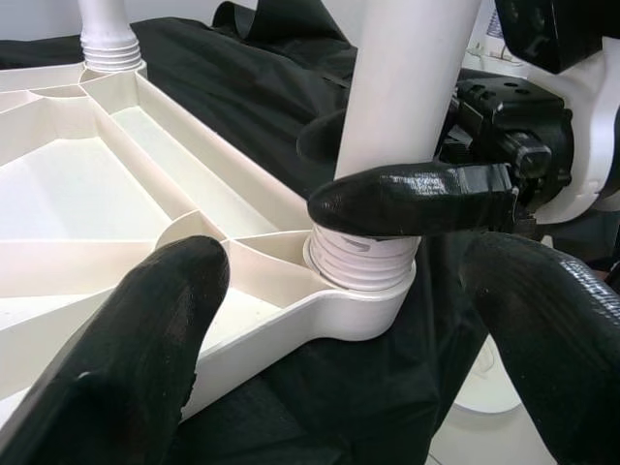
farther object (point column 605, row 107 | point column 299, row 392): Point column 299, row 392.
depth diff point column 344, row 325 - point column 414, row 202: 50 millimeters.
direct distance point column 514, row 133–point column 299, row 392: 136 millimeters.
